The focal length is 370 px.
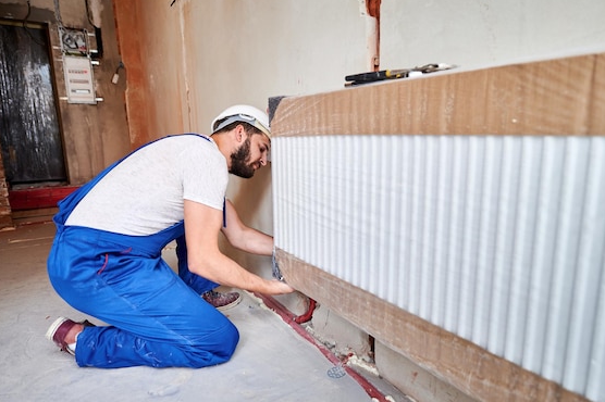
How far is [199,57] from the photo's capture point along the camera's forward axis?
1.98m

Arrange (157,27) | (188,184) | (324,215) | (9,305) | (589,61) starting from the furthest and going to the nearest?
(157,27), (9,305), (188,184), (324,215), (589,61)

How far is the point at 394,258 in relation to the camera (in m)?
0.66

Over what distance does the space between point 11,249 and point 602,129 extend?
3.26 meters

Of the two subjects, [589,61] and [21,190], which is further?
[21,190]

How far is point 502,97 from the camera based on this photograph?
46 centimetres

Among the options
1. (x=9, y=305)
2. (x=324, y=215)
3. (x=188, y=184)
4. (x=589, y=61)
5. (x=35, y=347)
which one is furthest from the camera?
(x=9, y=305)

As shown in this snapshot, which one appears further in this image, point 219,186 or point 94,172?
point 94,172

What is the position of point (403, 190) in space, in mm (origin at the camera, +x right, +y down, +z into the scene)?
(170, -17, 614)

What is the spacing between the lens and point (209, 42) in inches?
72.6

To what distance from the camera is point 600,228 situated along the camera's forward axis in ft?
1.30

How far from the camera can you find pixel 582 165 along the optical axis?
40 centimetres

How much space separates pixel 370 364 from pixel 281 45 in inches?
44.1

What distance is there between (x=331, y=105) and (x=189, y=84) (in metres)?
1.68

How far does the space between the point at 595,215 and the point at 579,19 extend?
353mm

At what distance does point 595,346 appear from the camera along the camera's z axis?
1.38ft

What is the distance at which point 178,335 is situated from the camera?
118 centimetres

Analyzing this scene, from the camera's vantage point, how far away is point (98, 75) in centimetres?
396

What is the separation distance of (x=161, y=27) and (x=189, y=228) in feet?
6.55

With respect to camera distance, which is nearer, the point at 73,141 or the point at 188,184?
the point at 188,184

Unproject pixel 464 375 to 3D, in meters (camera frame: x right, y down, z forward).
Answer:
(0.26, 0.28, 0.58)

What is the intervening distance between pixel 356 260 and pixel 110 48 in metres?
4.28

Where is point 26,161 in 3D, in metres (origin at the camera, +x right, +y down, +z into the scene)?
(-2.85, -0.41, 3.92)
